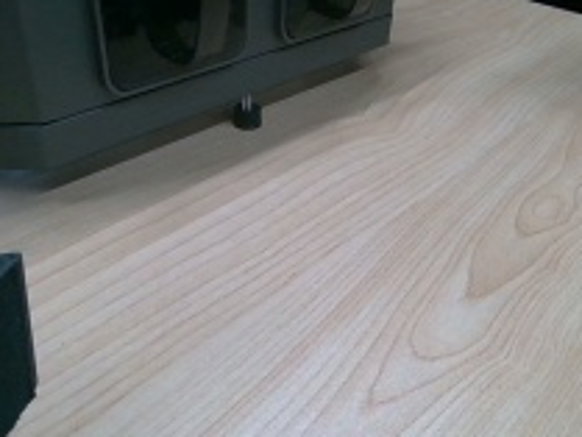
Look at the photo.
distance camera the spot at pixel (182, 421)
Measure in centimeters.
Around 18.3 cm.
The spot at pixel (168, 193) is how far from the spot at pixel (76, 109) in centimeters?
Around 5.8 cm.
How far back from the lens is the spot at pixel (474, 143) in centimeters?
Around 37.3 cm.
